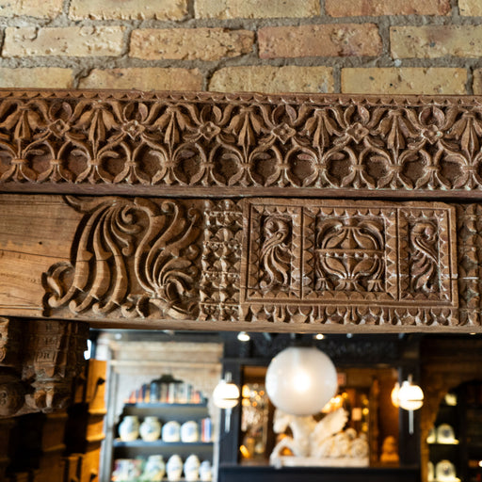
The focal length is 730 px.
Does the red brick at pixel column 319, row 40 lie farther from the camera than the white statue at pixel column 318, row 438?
no
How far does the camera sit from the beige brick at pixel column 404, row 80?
123.8 cm
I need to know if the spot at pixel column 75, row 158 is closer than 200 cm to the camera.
yes
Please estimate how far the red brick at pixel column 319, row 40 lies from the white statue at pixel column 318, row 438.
275.3 cm
